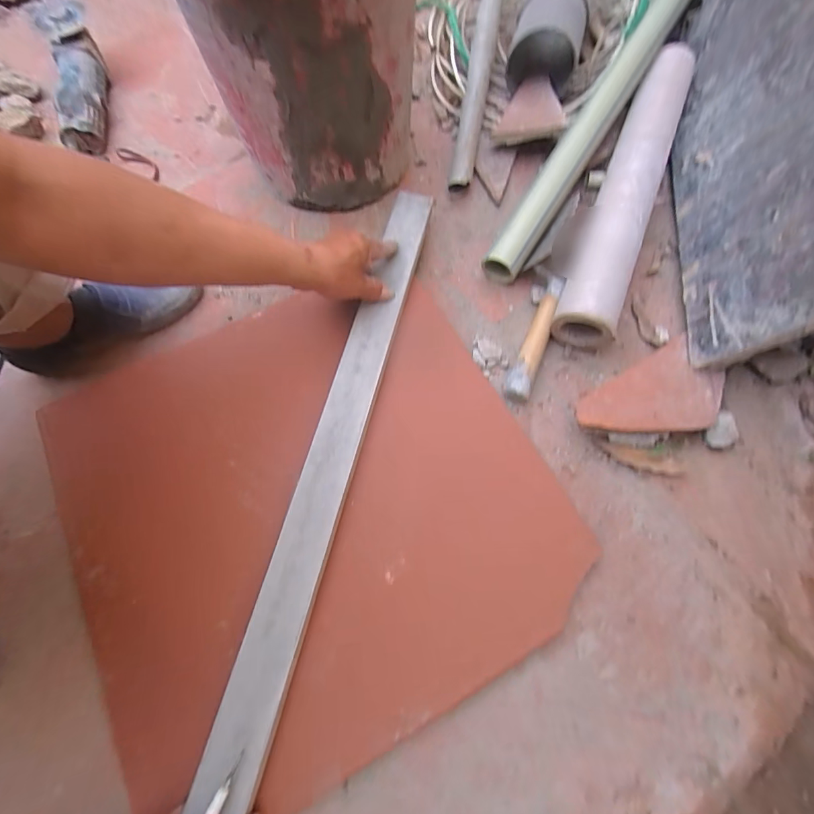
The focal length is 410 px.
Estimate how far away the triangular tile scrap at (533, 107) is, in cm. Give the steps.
Edge pixels: (494, 127), (565, 126)
Physical span ≈ 11.2 cm
Span in the image = √((565 − 494)² + (127 − 126)²) = 71 px
Distance = focal length × physical span / span in the image = 410 × 11.2 / 71 = 64.7 cm
